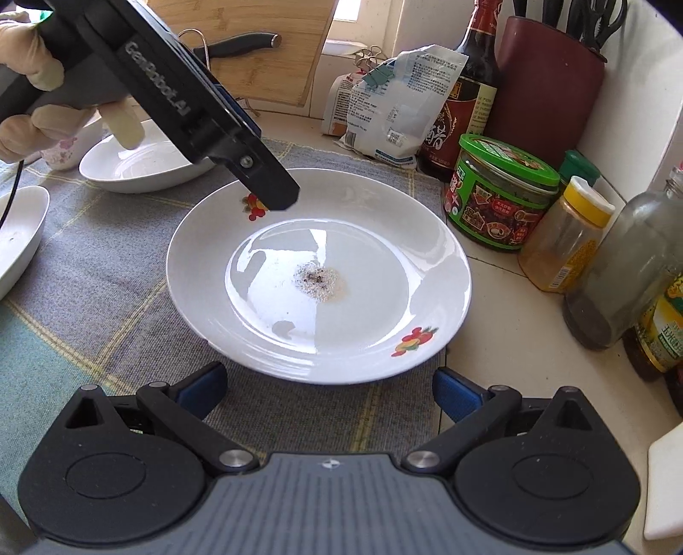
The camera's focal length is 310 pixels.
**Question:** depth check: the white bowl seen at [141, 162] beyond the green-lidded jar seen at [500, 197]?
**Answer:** Yes.

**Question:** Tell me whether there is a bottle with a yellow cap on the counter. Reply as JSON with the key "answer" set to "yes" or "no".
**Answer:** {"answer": "yes"}

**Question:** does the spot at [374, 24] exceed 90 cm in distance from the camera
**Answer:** No.

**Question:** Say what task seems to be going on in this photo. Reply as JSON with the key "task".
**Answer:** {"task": "handling dishes and seasonings on a kitchen counter"}

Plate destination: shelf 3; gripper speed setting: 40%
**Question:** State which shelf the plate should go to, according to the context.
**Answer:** Shelf 3

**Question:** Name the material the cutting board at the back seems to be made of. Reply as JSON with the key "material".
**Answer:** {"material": "wood or bamboo"}

